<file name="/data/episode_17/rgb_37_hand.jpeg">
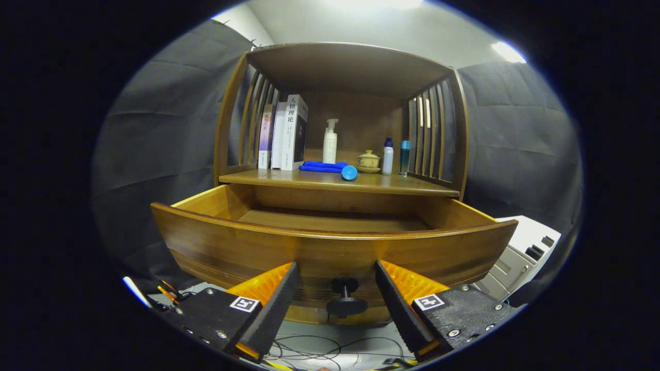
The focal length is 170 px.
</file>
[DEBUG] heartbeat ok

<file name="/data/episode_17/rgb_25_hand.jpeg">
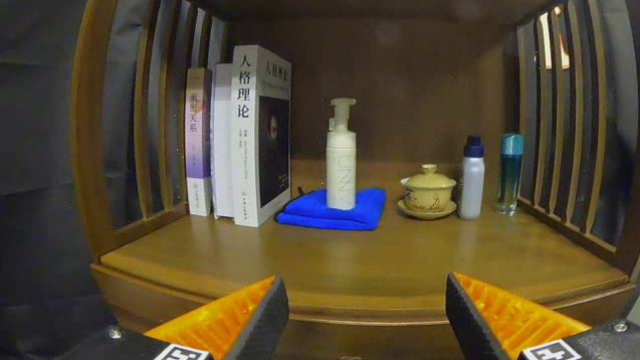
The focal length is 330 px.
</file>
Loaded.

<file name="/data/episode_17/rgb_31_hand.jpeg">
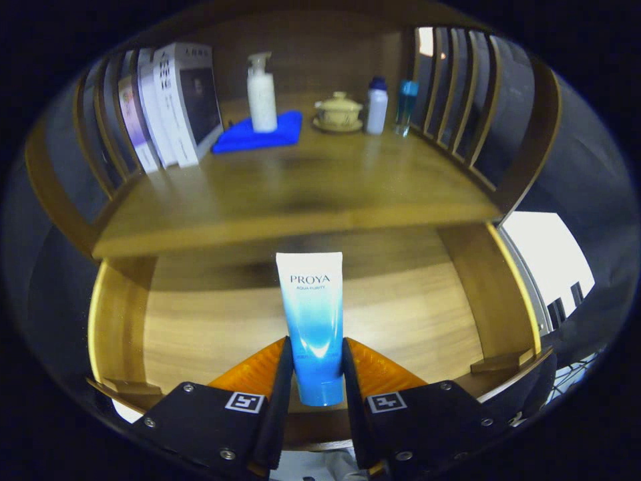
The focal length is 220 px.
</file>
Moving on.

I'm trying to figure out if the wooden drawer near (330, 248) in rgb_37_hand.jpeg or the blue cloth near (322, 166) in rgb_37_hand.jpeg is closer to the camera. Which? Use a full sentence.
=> Of the two, the wooden drawer near (330, 248) in rgb_37_hand.jpeg and the blue cloth near (322, 166) in rgb_37_hand.jpeg, the one nearest the camera is the wooden drawer.
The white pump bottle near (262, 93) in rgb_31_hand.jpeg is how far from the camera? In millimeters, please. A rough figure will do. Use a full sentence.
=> The camera sees the white pump bottle near (262, 93) in rgb_31_hand.jpeg at a depth of 258 mm.
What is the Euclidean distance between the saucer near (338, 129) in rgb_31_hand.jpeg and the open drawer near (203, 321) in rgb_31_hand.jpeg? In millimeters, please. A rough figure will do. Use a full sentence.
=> From the saucer near (338, 129) in rgb_31_hand.jpeg to the open drawer near (203, 321) in rgb_31_hand.jpeg it is 396 mm.
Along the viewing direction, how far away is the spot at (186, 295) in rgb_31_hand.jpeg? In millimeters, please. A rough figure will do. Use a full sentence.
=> In camera coordinates, the spot at (186, 295) in rgb_31_hand.jpeg has a depth of 268 mm.
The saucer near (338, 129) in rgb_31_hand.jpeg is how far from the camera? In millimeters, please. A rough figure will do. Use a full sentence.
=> The saucer near (338, 129) in rgb_31_hand.jpeg appears at a camera distance of 325 mm.
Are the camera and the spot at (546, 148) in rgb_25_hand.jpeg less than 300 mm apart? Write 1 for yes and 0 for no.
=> 0
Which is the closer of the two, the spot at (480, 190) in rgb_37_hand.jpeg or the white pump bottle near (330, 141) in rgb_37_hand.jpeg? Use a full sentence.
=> The nearer to the camera, of the spot at (480, 190) in rgb_37_hand.jpeg and the white pump bottle near (330, 141) in rgb_37_hand.jpeg, is the white pump bottle near (330, 141) in rgb_37_hand.jpeg.
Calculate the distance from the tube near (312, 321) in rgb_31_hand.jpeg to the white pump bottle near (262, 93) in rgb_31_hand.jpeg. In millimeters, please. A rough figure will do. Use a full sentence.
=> The actual distance between the tube near (312, 321) in rgb_31_hand.jpeg and the white pump bottle near (262, 93) in rgb_31_hand.jpeg is close to 357 mm.
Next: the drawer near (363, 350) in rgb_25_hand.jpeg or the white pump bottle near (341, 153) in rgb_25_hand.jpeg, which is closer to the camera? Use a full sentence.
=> From the camera's viewpoint, the closer of the drawer near (363, 350) in rgb_25_hand.jpeg and the white pump bottle near (341, 153) in rgb_25_hand.jpeg is the drawer.
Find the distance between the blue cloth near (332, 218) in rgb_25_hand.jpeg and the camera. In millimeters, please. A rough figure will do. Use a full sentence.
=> Relative to the camera, the blue cloth near (332, 218) in rgb_25_hand.jpeg sits at a depth of 437 mm.
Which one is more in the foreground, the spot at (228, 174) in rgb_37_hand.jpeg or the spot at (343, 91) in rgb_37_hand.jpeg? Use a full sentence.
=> Of the two, the spot at (228, 174) in rgb_37_hand.jpeg and the spot at (343, 91) in rgb_37_hand.jpeg, the one nearest the camera is the spot at (228, 174) in rgb_37_hand.jpeg.
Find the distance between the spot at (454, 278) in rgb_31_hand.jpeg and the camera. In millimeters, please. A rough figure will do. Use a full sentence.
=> The z-distance from the camera to the spot at (454, 278) in rgb_31_hand.jpeg is 292 mm.
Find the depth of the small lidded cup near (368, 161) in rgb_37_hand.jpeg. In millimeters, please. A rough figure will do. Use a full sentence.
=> Measured from the camera, the small lidded cup near (368, 161) in rgb_37_hand.jpeg is 523 mm away.
